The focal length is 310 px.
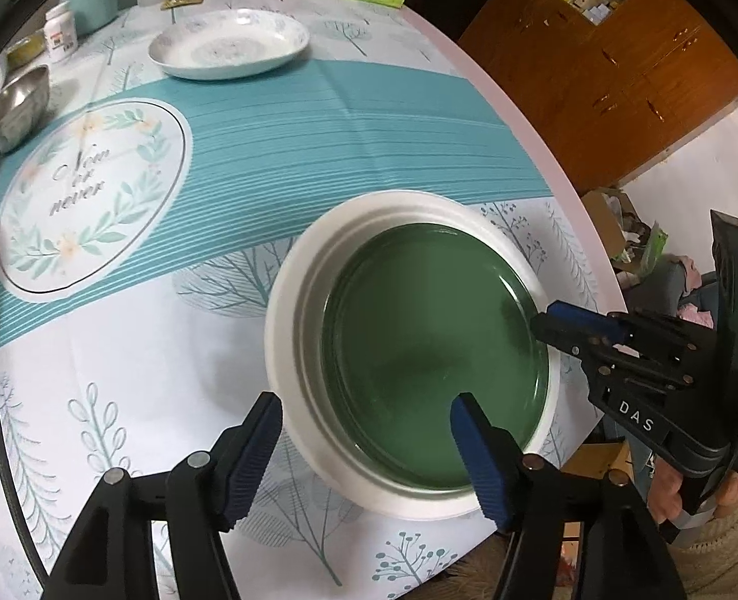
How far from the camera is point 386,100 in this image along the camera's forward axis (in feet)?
0.946

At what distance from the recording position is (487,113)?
36.1 cm

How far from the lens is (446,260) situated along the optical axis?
0.715 feet

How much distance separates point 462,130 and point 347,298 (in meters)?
0.265

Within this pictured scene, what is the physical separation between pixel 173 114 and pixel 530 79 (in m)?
1.891

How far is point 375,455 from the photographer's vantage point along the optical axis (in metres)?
0.158

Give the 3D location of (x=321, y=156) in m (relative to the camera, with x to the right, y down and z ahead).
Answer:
(-0.037, -0.115, 0.231)

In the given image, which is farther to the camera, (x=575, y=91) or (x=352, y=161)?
(x=575, y=91)

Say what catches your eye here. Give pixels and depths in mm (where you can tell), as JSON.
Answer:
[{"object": "patterned white dish", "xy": [229, 44]}, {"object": "knit sleeve", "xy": [712, 549]}, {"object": "larger white plate", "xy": [288, 330], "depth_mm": 161}, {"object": "dark green plate", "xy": [431, 376], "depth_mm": 188}]

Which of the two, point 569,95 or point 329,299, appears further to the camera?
point 569,95

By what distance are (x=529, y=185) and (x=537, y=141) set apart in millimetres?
143

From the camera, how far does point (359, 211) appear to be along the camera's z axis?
0.665 feet

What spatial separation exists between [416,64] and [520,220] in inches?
10.70

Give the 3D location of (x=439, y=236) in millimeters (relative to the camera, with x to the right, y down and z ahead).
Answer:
(51, -47, 222)

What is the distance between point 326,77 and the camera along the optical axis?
10.73 inches

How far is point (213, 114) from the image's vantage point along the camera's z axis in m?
0.211

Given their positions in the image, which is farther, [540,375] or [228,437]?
[540,375]

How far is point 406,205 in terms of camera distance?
219 mm
